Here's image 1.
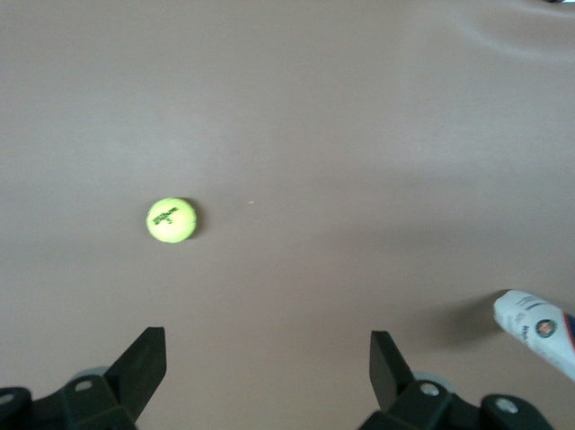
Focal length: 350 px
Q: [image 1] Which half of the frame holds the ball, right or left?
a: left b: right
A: a
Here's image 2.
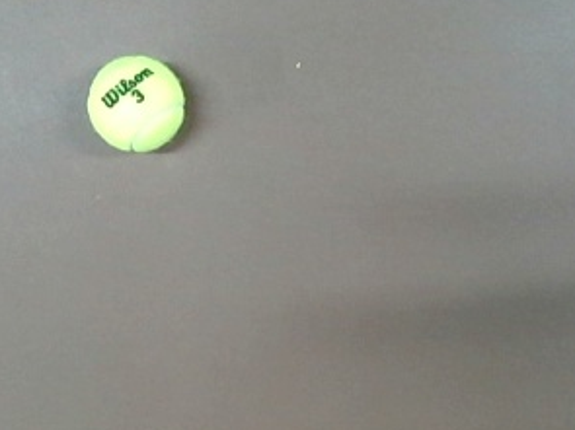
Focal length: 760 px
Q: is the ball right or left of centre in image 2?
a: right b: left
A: b
